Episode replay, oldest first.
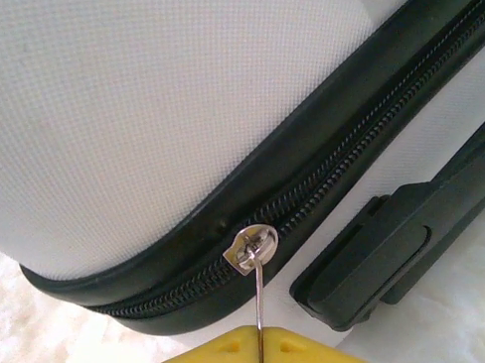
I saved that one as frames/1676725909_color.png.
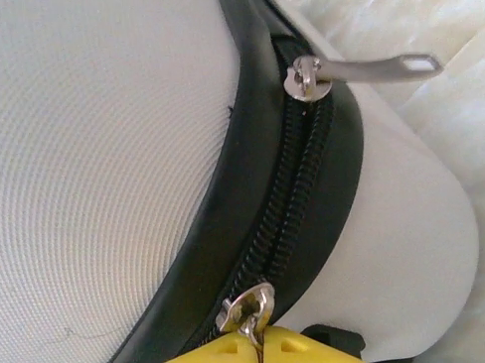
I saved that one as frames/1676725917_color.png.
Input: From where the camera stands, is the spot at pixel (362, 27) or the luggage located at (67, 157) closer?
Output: the luggage located at (67, 157)
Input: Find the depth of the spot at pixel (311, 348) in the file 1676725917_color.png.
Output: approx. 0.076 m
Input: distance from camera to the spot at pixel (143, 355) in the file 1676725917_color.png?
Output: approx. 0.085 m
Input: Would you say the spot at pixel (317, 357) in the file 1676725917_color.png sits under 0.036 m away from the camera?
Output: no
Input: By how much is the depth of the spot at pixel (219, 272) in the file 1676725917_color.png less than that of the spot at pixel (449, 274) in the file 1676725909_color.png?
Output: 0.089 m
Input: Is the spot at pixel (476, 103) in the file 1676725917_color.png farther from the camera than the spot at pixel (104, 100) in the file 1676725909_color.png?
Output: yes
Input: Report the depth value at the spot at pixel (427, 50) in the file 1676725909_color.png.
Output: approx. 0.108 m
